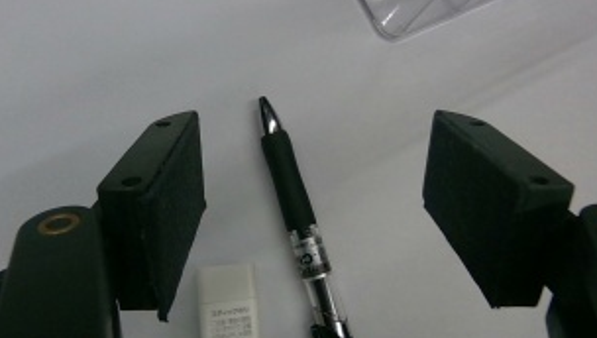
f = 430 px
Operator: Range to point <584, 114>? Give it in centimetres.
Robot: Its depth is about 21.5 centimetres.
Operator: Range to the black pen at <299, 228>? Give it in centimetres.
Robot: Its depth is about 16.3 centimetres.
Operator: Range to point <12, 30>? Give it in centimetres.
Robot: Its depth is about 16.3 centimetres.
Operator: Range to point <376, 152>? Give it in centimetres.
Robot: Its depth is about 18.6 centimetres.
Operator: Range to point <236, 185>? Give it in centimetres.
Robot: Its depth is about 17.0 centimetres.
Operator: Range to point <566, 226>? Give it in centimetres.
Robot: Its depth is about 7.9 centimetres.
